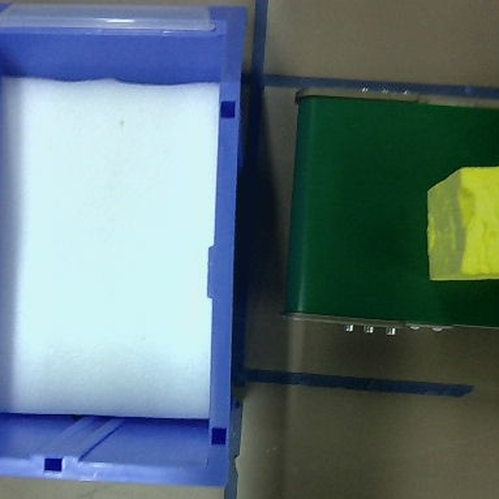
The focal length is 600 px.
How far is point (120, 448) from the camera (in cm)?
38.0
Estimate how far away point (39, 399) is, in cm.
45.0
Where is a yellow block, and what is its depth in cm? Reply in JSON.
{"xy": [493, 215], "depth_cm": 33.4}
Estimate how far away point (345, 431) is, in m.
0.476
